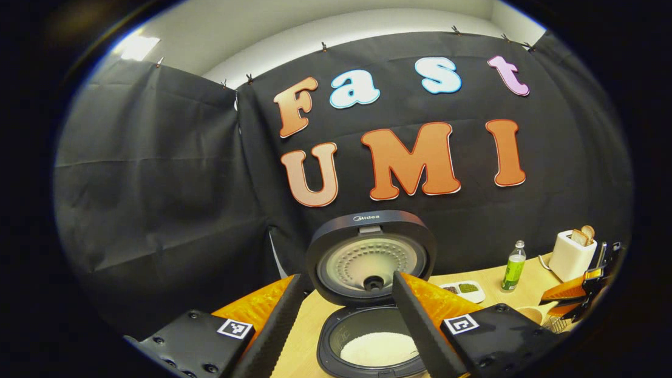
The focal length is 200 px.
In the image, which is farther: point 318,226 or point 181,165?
point 318,226

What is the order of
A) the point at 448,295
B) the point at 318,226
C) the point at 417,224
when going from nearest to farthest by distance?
the point at 448,295
the point at 417,224
the point at 318,226

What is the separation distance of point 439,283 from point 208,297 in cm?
94.4

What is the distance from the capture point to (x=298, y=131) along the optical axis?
0.905m

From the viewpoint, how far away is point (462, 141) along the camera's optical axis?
59.2cm

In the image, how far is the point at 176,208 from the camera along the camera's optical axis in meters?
0.570

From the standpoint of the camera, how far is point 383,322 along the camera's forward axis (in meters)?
0.325

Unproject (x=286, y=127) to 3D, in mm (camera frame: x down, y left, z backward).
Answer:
(-362, 259, -938)

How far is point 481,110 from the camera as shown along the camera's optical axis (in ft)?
1.773

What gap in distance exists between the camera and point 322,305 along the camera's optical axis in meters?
0.575

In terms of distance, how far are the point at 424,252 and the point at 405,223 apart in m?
0.087

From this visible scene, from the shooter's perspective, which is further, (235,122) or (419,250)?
(235,122)

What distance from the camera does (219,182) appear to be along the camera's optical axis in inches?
32.75

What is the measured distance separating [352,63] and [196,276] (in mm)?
1290

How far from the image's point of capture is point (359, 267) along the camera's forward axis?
325 millimetres

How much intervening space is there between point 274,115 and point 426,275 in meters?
1.063

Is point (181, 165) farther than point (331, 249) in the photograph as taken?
Yes

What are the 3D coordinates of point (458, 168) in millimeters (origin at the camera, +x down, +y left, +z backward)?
(-89, -449, -609)

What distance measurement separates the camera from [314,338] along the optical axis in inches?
15.18

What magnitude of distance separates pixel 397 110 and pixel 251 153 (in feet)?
2.729

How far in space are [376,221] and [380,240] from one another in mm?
47

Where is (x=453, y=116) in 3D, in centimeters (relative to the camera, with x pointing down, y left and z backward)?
(-31.9, -44.9, -59.5)

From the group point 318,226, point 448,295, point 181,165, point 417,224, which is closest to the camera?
point 448,295
